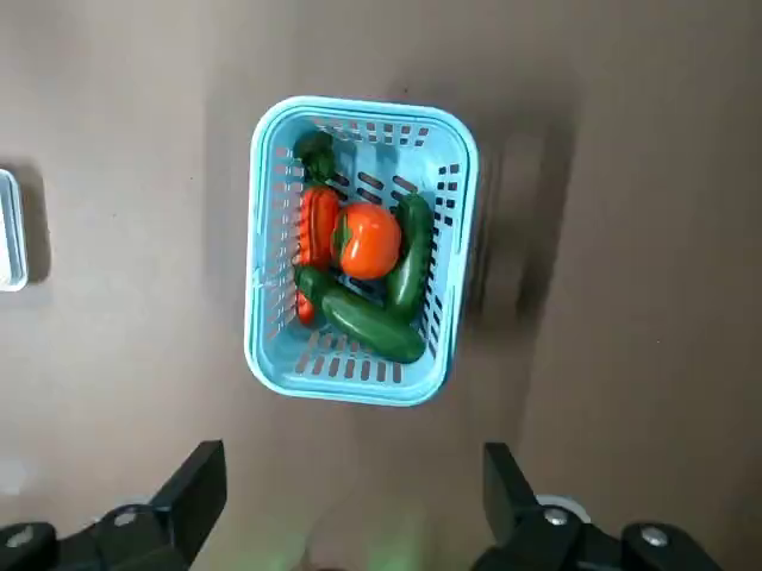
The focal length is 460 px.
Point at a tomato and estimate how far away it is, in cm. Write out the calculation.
Location: (367, 239)
Edge pixels: (366, 204), (366, 278)
Size in the image = 278 - 204 = 74 px
Real size ~ 8.0 cm
Distance from the camera = focal length * real size / size in the image = 460 * 8.0 / 74 = 49.7 cm
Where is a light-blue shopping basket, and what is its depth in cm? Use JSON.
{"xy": [268, 286], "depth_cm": 45.0}
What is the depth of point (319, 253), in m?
0.53
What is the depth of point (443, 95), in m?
0.53
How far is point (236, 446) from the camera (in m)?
0.63
